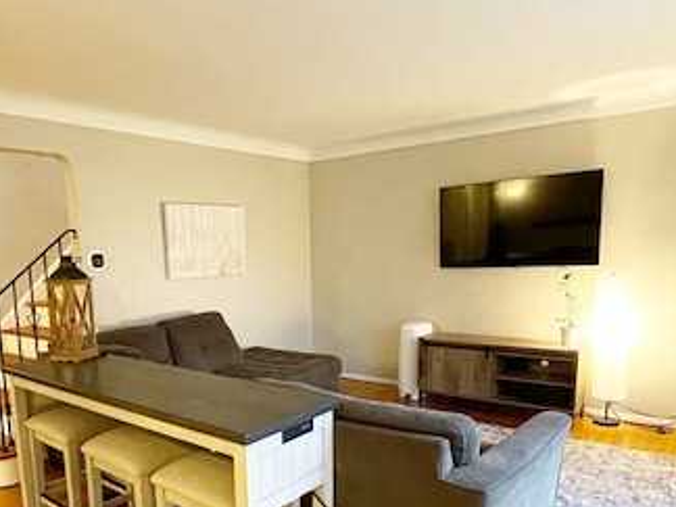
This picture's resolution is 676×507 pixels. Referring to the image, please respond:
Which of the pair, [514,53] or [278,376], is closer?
[514,53]

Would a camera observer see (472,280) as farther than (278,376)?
Yes

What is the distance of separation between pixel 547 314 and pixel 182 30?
365cm

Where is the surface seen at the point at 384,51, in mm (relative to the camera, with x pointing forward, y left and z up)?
(3150, -202, 1016)

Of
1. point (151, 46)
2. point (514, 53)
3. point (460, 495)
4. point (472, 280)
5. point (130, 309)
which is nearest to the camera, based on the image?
point (460, 495)

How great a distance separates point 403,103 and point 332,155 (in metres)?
1.72

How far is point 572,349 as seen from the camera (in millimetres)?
4490

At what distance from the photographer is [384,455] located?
1.87 metres

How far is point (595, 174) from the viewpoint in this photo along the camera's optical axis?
4.63 metres

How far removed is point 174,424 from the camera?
178 centimetres

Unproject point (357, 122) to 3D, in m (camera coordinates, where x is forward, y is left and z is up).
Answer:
(4.83, -0.11, 1.03)

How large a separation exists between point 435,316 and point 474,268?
1.88 feet

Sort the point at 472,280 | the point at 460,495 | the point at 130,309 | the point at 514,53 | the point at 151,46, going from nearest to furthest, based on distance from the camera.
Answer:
1. the point at 460,495
2. the point at 151,46
3. the point at 514,53
4. the point at 130,309
5. the point at 472,280

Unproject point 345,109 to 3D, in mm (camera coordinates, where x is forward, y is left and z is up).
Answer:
(4354, -4, 1023)

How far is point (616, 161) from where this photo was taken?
15.3 feet

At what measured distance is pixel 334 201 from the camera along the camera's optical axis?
234 inches

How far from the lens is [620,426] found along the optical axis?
14.5 feet

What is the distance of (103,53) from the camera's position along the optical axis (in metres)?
2.80

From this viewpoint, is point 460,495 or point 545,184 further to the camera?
point 545,184

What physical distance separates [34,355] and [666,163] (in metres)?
4.64

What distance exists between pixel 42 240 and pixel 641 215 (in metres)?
4.99

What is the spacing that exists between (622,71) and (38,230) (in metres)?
4.67

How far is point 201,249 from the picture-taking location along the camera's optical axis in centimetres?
478
